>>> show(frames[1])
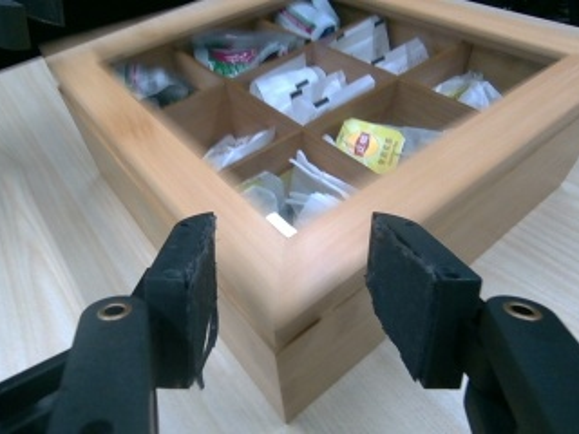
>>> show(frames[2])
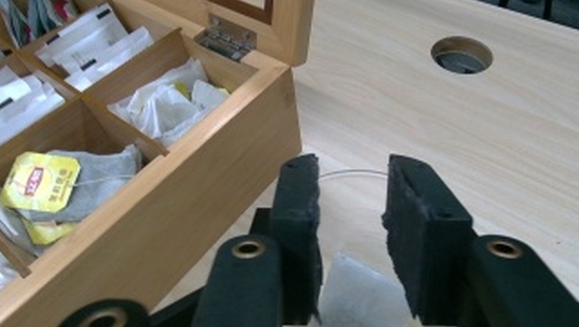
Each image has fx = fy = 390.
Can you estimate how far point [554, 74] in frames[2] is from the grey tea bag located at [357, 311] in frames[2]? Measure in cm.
25.6

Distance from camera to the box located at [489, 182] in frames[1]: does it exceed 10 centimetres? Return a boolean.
True

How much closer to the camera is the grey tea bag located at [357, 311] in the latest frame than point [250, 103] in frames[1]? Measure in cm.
4.8

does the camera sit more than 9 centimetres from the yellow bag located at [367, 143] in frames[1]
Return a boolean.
True

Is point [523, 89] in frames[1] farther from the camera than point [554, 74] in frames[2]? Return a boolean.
False

